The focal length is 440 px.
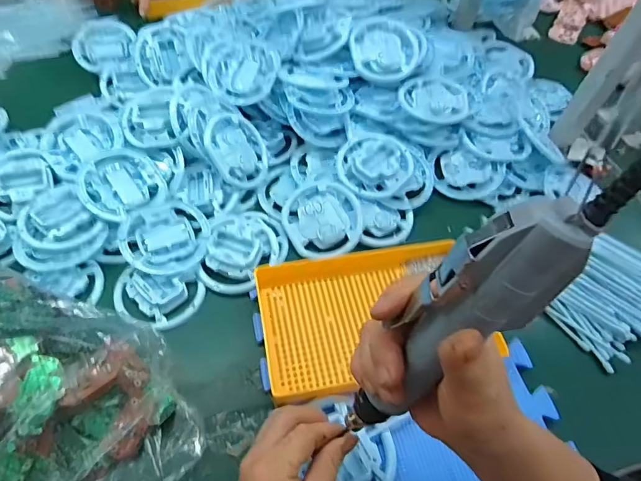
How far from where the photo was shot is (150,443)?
0.416 metres

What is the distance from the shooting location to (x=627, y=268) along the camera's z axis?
0.565m

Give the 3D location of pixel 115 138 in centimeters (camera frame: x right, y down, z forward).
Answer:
(-28.1, -13.9, 59.0)

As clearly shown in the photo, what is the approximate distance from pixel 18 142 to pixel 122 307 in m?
0.313

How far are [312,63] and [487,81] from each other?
1.052 ft

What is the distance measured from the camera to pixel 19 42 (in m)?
0.776

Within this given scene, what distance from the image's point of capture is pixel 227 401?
0.447 meters

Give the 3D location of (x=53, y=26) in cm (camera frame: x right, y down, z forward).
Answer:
(-49.6, -39.4, 79.6)

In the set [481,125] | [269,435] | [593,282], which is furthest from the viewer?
[481,125]

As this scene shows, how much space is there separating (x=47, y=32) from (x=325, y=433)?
2.850 ft

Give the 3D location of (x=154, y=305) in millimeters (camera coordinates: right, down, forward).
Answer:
(-191, 75, 494)

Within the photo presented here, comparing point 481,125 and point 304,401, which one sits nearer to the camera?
point 304,401

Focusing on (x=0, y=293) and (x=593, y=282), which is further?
(x=593, y=282)

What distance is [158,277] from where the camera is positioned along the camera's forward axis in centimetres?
52.0

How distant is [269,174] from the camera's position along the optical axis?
0.635 metres

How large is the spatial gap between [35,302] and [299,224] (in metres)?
0.308

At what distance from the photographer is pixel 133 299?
0.499m

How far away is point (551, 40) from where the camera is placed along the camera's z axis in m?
1.016

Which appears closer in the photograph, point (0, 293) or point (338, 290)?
point (0, 293)

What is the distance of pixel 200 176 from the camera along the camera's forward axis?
59.6 cm

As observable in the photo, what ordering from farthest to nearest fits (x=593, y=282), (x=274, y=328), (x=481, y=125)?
(x=481, y=125) > (x=593, y=282) > (x=274, y=328)
